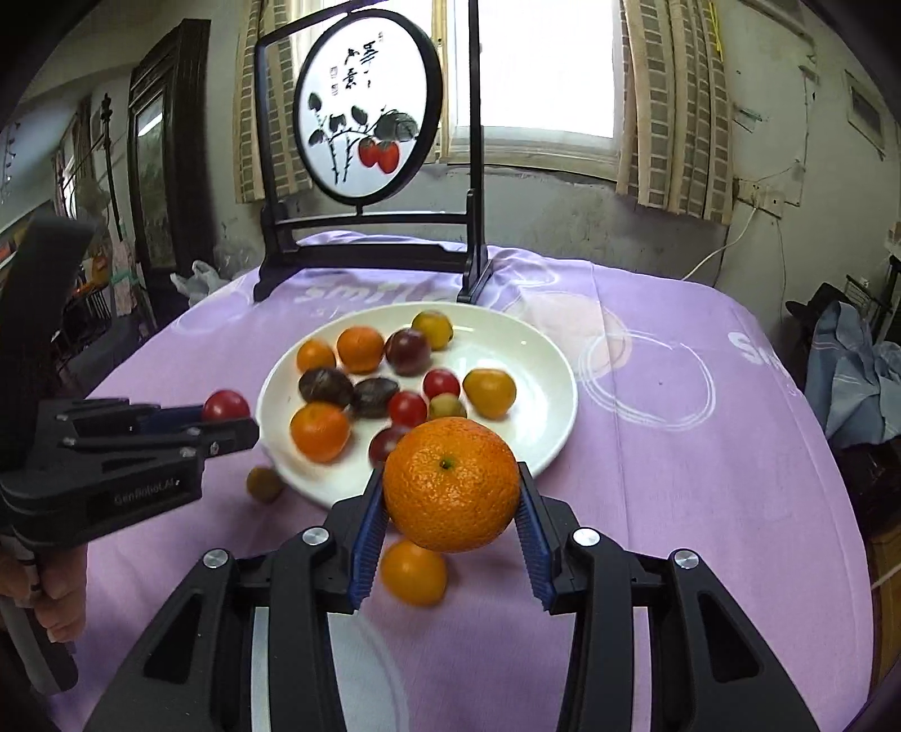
1. With respect to the picture, does the plate at x=489, y=339 head down or up to reach the smooth orange fruit at x=451, y=476?
down
2. Does sliding the smooth orange fruit at x=451, y=476 across to the plate at x=489, y=339 bring it closer to the camera or take it farther from the camera?
farther
3. If the fingers spread to 7 centimeters, is the smooth orange fruit at x=451, y=476 too wide for them? Answer yes or no.
No
4. is the small orange at x=361, y=344 closer to the camera than the smooth orange fruit at x=451, y=476 or farther? one word please
farther
